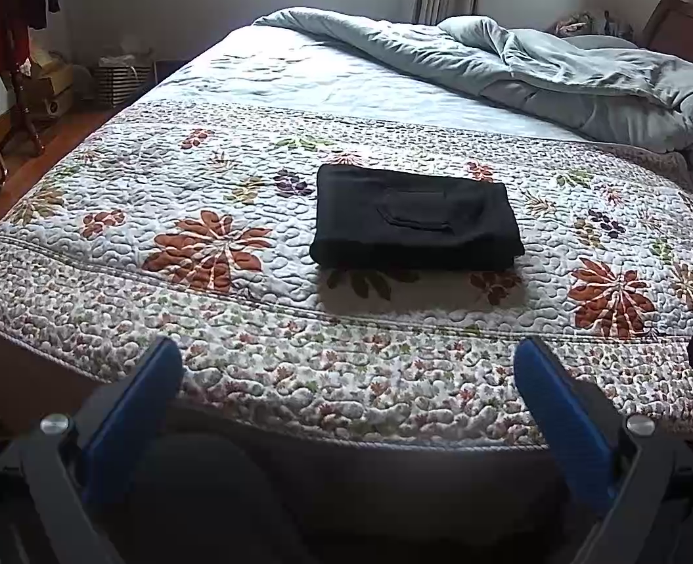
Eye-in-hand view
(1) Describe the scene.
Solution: A bed in a bedroom is covered with a quilt patterned with red, orange and green flowers, and a folded black garment lies on it. A rumpled pale grey-green duvet is pushed toward the far side of the bed. Two blue-padded gripper fingers reach in from the bottom of the view, and some boxes and other items stand on the wooden floor at the left.
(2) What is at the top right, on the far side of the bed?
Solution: It is a rumpled, pale grey-green duvet.
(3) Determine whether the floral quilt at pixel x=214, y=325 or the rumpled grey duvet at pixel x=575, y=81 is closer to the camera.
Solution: the floral quilt
